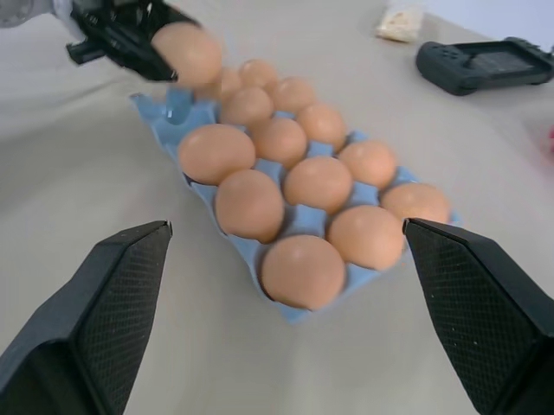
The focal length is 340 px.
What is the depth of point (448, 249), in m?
0.08
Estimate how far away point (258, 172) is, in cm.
20.3
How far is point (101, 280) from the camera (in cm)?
6.3
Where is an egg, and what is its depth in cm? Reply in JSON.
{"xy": [303, 276], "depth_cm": 16.8}
